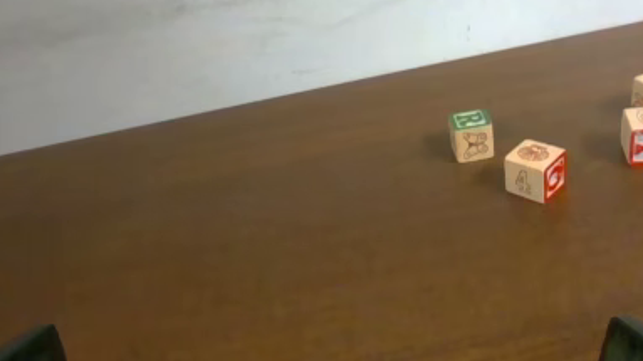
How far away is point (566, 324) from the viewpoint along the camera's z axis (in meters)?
0.287

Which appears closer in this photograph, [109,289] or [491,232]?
[491,232]

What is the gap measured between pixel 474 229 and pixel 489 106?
178 mm

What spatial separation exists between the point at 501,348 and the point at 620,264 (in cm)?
9.3

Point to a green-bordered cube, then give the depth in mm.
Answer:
[472,135], 420 mm

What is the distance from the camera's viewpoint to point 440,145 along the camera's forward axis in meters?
0.465

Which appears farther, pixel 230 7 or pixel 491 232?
pixel 230 7

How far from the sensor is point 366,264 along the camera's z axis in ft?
1.189

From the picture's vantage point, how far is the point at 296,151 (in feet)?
1.668

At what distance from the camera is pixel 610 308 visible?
0.289 m

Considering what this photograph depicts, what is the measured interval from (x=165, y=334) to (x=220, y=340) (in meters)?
0.040

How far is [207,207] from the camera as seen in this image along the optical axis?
0.463 metres

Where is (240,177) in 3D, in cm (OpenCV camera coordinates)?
(-7.2, -0.3, 49.2)

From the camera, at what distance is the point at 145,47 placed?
593 millimetres

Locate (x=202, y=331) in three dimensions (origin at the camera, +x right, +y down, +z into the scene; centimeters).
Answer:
(-7.4, 9.3, 34.4)

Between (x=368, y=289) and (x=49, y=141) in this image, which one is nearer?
(x=368, y=289)

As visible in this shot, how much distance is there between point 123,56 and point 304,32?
0.201 m

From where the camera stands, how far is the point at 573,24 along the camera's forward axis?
0.586 metres
